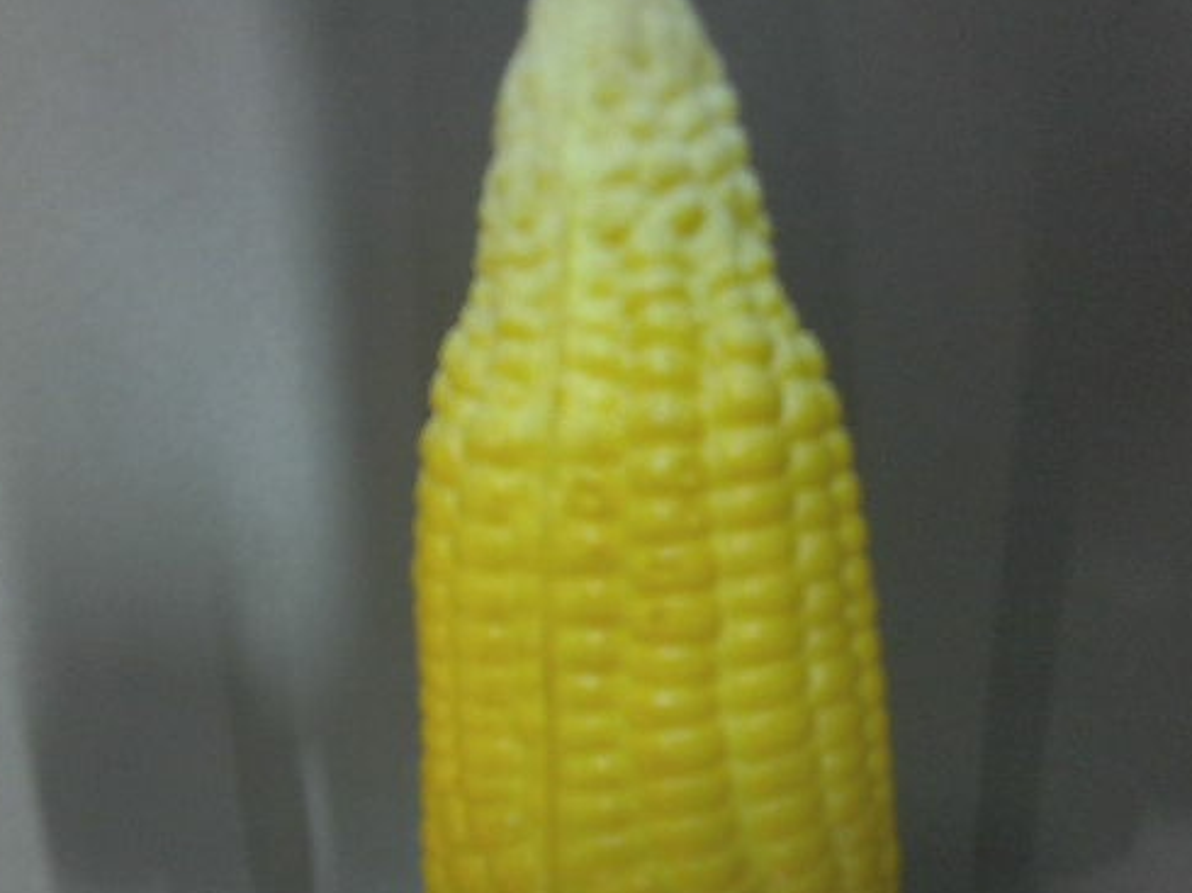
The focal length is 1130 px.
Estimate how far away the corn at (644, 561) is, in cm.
10.5
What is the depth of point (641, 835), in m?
0.099
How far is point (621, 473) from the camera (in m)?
0.094
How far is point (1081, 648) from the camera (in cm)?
14.1
